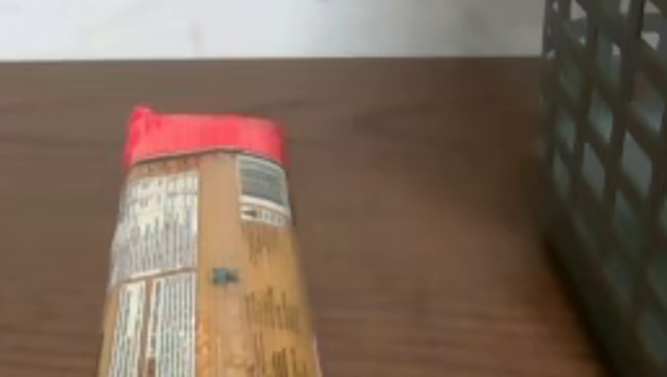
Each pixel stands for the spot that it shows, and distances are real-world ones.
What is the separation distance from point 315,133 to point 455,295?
16.8 centimetres

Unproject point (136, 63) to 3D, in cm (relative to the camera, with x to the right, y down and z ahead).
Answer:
(-14.5, -9.1, 60.7)

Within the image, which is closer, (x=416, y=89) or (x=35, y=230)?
(x=35, y=230)

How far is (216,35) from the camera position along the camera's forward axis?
0.611 m

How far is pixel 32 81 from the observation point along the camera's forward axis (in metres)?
0.574

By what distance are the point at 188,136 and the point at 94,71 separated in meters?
0.182

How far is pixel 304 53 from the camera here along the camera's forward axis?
2.052ft

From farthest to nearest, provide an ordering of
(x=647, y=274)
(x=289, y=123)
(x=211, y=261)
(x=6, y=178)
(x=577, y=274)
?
(x=289, y=123)
(x=6, y=178)
(x=577, y=274)
(x=211, y=261)
(x=647, y=274)

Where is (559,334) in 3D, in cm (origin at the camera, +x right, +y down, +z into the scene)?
(9.4, 6.3, 37.6)

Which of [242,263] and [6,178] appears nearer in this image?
[242,263]

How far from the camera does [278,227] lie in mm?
388

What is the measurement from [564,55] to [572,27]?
0.018 meters

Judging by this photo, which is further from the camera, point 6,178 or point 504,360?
point 6,178

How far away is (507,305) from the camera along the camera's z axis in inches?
15.42

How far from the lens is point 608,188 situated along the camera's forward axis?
0.333m

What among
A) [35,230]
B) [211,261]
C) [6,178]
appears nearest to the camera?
[211,261]

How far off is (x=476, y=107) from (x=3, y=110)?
1.012 ft

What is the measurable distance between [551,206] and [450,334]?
0.294ft

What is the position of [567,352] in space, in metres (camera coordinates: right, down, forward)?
(0.095, 0.068, 0.367)

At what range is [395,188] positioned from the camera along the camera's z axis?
475mm

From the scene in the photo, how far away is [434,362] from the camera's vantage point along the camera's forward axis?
0.355 metres

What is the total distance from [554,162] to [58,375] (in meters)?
0.242

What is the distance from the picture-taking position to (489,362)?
1.174 feet
